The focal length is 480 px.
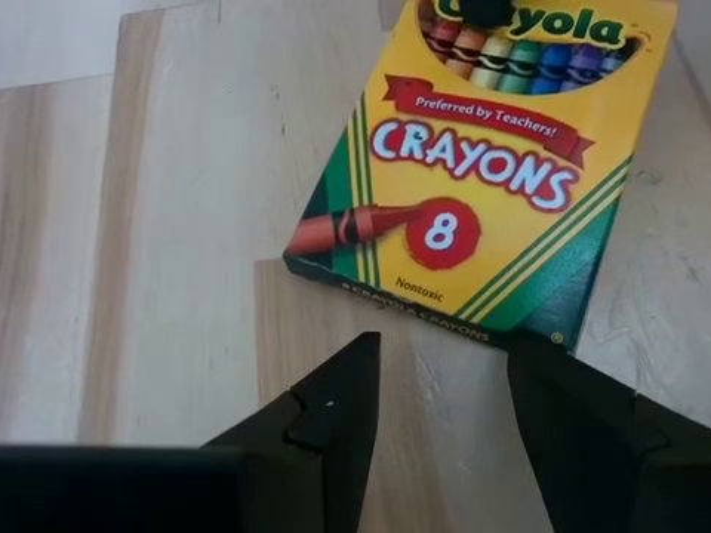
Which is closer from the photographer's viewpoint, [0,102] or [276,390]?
[276,390]

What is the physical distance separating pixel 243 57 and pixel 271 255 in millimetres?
73

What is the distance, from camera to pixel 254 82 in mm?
156

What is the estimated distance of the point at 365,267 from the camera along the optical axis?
0.116 meters

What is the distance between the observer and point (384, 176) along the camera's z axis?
122 mm

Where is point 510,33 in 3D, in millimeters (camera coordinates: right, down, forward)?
(43, -64, 129)

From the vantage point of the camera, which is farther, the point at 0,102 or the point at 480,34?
the point at 0,102

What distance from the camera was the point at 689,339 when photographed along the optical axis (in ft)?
0.355

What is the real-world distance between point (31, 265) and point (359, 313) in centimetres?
9.3

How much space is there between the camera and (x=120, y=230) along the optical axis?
0.465 ft

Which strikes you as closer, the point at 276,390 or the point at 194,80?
the point at 276,390

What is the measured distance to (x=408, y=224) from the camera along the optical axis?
0.116 meters

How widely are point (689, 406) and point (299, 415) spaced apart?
92mm

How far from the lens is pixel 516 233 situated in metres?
0.110

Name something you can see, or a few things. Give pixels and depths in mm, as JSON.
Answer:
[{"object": "box", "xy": [482, 163], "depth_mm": 117}]

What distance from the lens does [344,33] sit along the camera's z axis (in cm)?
15.9

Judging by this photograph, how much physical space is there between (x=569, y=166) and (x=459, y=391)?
0.060 metres

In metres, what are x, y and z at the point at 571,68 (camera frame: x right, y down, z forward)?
(0.057, -0.052, 0.121)
